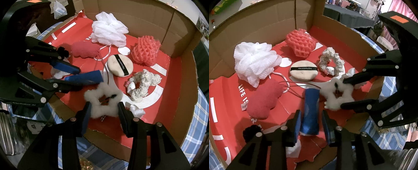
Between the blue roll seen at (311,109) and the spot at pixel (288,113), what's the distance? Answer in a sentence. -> The real-world distance between the blue roll seen at (311,109) and the spot at pixel (288,113) is approximately 40 mm.
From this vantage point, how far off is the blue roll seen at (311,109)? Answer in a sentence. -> The blue roll seen at (311,109) is at a depth of 121 mm.
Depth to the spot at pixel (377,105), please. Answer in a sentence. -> The distance from the camera to the spot at pixel (377,105) is 82 mm.
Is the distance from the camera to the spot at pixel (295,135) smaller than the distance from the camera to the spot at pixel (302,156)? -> yes
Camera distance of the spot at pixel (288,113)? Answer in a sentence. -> The photo places the spot at pixel (288,113) at a depth of 130 mm.
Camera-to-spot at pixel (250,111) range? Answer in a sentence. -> From the lens, the spot at pixel (250,111) is about 97 mm away.
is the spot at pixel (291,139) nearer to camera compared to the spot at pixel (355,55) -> yes
